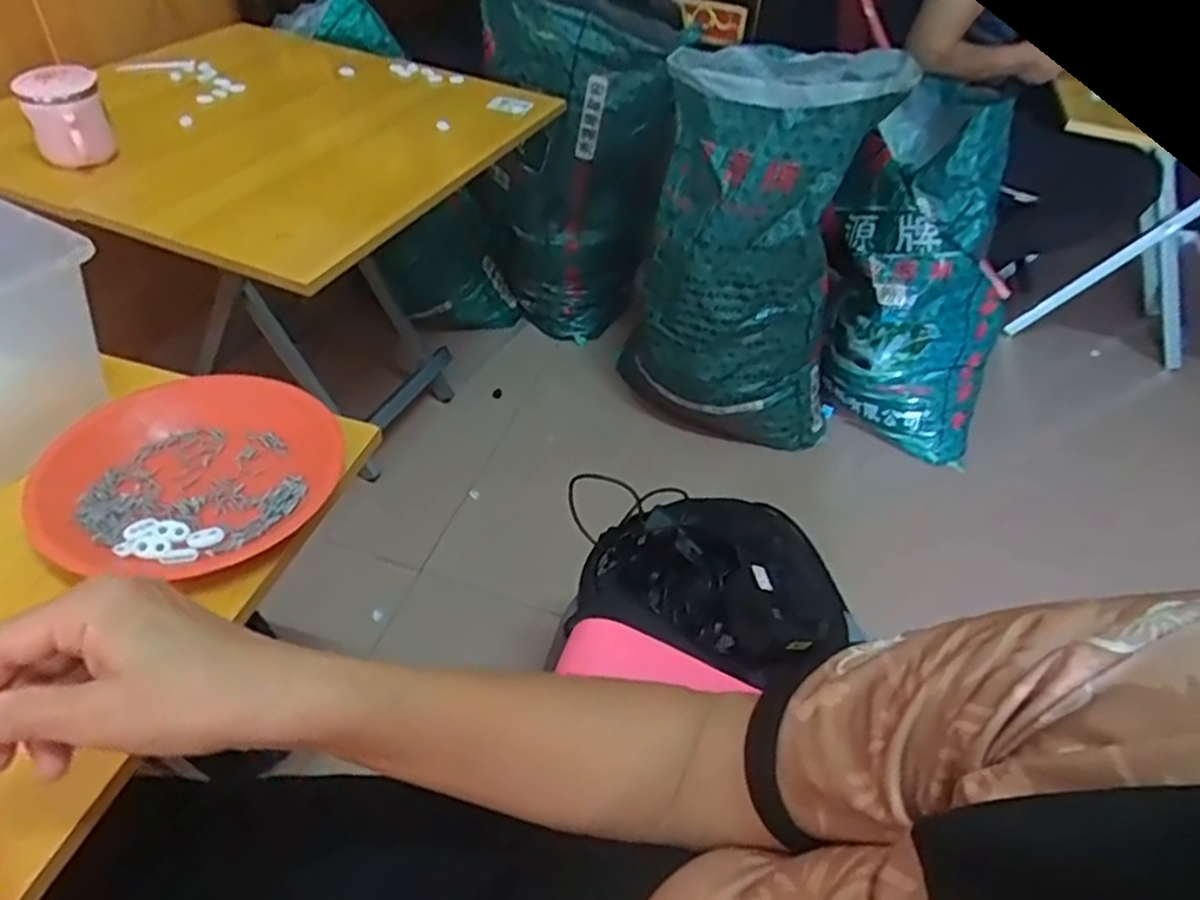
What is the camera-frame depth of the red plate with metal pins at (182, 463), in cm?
54.4
